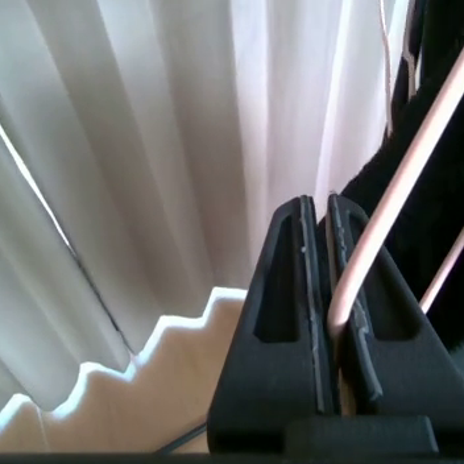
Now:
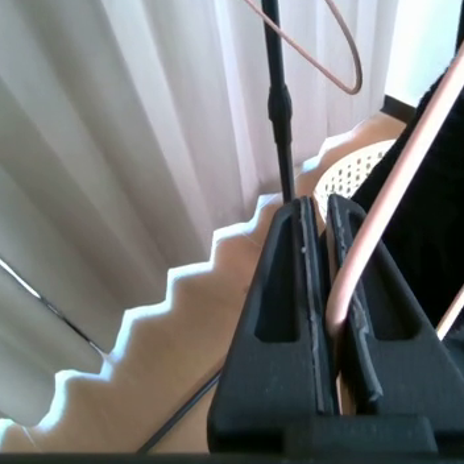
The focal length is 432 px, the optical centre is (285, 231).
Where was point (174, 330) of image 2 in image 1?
[202, 348]
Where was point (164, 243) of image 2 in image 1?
[216, 260]
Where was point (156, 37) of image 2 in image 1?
[265, 65]
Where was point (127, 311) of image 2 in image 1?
[163, 317]
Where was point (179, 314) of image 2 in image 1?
[211, 334]
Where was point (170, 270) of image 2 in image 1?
[215, 289]
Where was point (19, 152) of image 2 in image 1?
[109, 146]
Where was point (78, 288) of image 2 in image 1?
[125, 284]
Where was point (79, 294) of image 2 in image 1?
[125, 291]
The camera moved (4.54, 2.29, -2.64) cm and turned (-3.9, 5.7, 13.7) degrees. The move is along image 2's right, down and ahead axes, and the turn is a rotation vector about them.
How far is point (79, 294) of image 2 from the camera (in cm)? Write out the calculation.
In image 1: (125, 291)
Lens distortion: small
Without the rotation = (125, 291) rotated by (3.9, -5.7, -13.7) degrees = (93, 306)
Disparity in x = 93 - 79 = 14 px
Pixels from centre = 93 - 285 = -192 px
Depth = (focal length * move right - pixels from centre * move ahead) / disparity = (432 * 4.54 - (-192) * (-2.64)) / 14 = (1961.28 - 506.88) / 14 = 1454.4 / 14 = 103.9 cm
